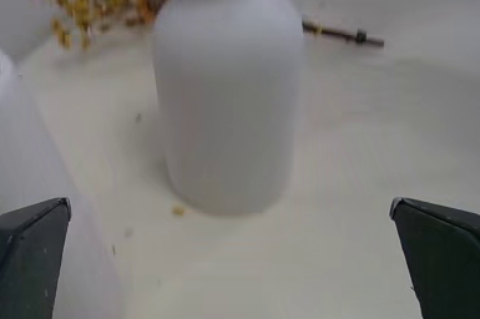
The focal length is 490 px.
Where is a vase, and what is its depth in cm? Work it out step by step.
Position in the image: (227, 38)
Edge pixels: (155, 73), (301, 73)
Size in pixels = 301 - 155 = 146 px
Physical size ≈ 6.6 cm
Depth = focal length * physical size / size in pixels = 490 * 6.6 / 146 = 22.2 cm
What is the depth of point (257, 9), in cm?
20.1
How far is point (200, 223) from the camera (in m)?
0.26
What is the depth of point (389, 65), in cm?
35.4
